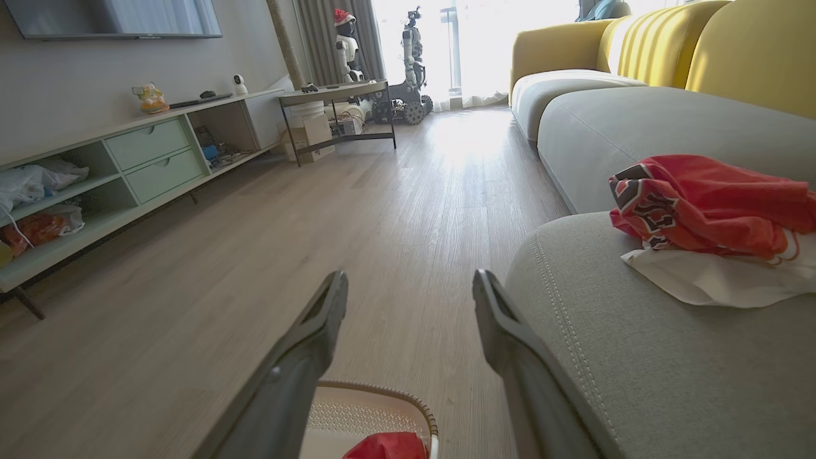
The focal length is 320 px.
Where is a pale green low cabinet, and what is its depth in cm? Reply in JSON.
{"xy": [127, 166], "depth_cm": 136.7}
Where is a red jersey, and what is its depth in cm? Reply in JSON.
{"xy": [701, 206], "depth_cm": 27.6}
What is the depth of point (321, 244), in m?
1.255
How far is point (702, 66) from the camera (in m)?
1.242
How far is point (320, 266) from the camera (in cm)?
111.4
